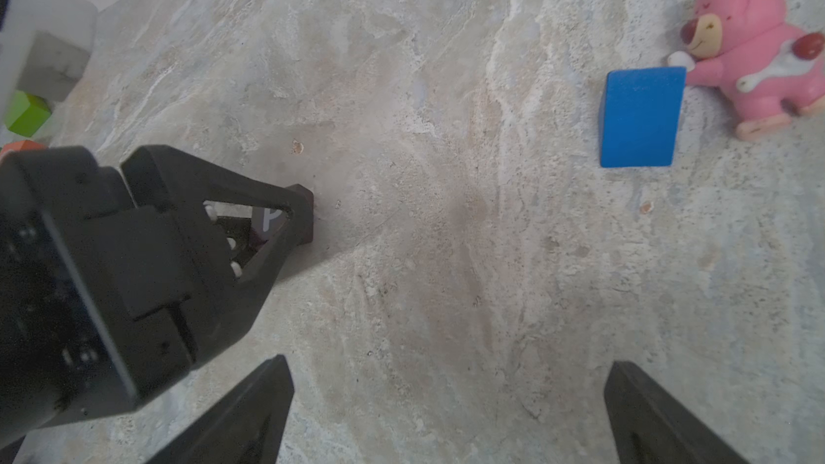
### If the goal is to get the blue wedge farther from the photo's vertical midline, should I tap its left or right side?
left

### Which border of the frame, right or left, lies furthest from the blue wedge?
left

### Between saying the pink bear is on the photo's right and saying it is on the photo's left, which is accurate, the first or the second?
the first

